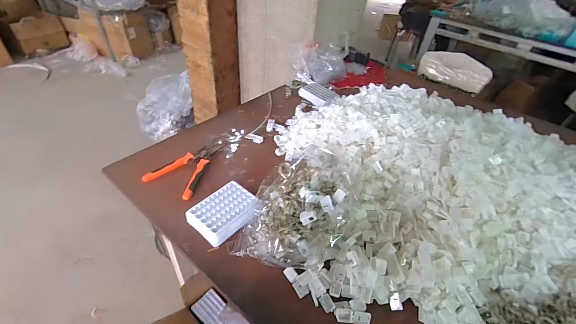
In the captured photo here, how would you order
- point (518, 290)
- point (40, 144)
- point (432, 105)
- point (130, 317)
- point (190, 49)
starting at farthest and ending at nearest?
point (40, 144) > point (190, 49) > point (130, 317) > point (432, 105) > point (518, 290)

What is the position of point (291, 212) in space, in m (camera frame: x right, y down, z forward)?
(0.006, 0.088, 0.482)

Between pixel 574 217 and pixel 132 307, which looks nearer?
pixel 574 217

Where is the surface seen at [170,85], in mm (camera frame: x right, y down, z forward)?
(-751, -489, 1747)

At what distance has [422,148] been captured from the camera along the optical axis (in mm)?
618

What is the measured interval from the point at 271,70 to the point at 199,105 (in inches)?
21.95

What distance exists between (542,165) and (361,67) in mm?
890

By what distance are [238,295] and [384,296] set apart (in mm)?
250

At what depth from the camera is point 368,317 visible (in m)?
0.455

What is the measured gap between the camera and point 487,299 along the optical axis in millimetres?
476

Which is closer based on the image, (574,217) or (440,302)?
(440,302)

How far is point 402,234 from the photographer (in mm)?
539

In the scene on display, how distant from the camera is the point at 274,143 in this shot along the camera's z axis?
0.796m

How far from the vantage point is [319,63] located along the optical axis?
112.3cm

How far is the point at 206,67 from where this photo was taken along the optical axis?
4.695 ft

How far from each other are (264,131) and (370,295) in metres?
0.534

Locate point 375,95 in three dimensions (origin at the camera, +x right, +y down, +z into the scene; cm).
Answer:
(24.8, -18.8, 78.1)

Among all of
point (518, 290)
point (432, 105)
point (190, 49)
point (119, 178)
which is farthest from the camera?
point (190, 49)

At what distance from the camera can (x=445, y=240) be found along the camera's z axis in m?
0.517

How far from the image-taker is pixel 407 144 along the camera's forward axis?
63.5 centimetres

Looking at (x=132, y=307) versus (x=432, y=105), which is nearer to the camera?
(x=432, y=105)

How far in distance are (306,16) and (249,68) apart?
0.436 metres

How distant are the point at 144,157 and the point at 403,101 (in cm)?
72.0
